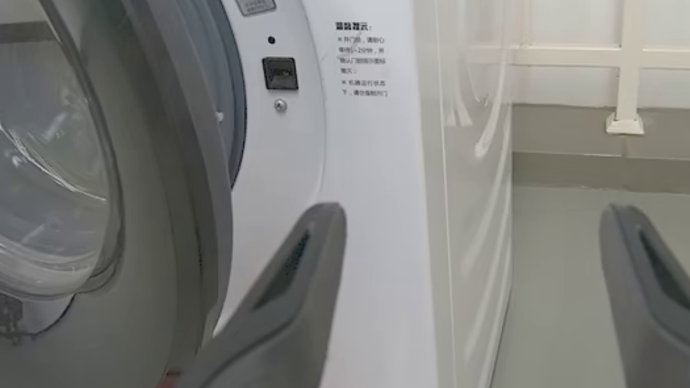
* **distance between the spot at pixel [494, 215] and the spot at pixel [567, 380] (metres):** 0.244
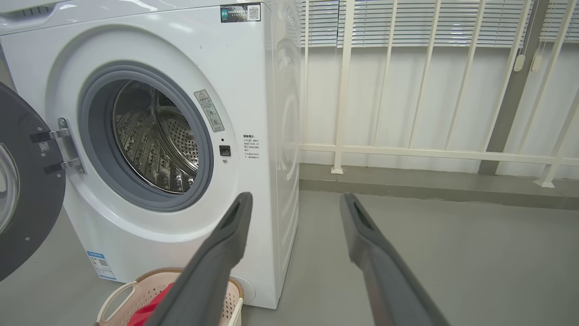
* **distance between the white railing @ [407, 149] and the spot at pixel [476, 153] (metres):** 0.382
